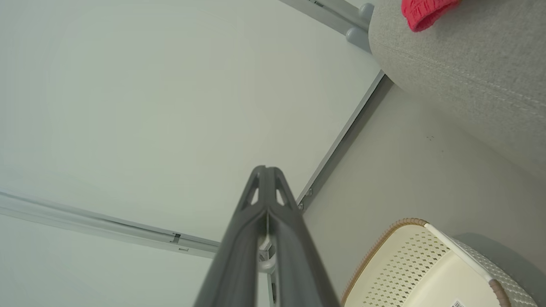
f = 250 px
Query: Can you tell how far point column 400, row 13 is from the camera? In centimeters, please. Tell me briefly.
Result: The range from the camera to point column 400, row 13 is 31.5 cm.
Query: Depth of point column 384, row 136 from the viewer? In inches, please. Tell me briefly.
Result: The estimated depth of point column 384, row 136 from the camera is 30.2 in.
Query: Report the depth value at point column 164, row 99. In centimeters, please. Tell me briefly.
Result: Point column 164, row 99 has a depth from the camera of 73.6 cm.
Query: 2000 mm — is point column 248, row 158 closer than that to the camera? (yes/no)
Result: Yes
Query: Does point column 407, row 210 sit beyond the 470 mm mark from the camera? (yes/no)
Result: Yes
